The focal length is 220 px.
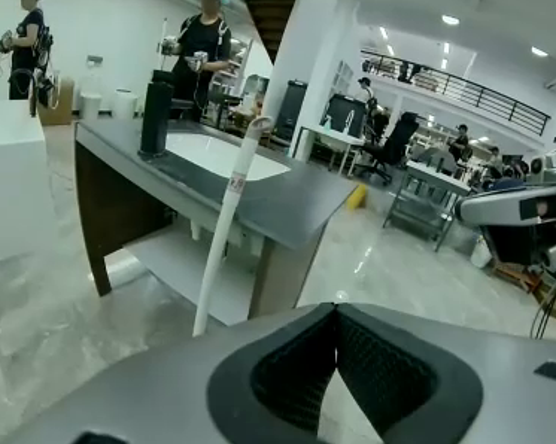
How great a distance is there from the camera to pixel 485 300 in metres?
1.386

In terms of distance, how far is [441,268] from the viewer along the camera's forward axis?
5.730ft

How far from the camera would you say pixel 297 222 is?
0.368 m

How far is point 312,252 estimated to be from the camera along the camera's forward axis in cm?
77.4

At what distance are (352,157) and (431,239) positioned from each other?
57.31 inches

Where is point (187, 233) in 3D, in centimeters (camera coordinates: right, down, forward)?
(-46.0, 6.0, 115.1)

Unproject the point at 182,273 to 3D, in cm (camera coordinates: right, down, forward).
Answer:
(-39.3, 21.2, 92.9)

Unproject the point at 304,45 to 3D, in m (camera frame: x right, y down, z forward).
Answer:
(0.282, -2.628, 2.766)

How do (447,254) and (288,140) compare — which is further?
(288,140)

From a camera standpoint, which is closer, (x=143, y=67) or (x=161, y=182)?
(x=161, y=182)

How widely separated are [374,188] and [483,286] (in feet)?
6.156

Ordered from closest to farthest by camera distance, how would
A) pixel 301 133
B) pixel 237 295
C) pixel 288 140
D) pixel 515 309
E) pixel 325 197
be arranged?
pixel 325 197 < pixel 237 295 < pixel 515 309 < pixel 301 133 < pixel 288 140

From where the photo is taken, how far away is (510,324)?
1131mm

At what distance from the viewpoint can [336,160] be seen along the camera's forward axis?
9.559 feet

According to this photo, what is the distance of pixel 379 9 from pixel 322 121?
1.894m

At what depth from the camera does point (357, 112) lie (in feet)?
8.398

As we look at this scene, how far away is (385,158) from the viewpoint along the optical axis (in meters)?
2.864

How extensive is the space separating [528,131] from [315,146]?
6.384m

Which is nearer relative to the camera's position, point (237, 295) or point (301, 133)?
point (237, 295)

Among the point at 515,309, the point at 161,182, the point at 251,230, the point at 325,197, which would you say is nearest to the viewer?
the point at 251,230

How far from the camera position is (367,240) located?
196.3 centimetres

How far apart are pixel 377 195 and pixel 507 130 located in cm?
540.6

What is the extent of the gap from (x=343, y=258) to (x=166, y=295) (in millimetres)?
1172
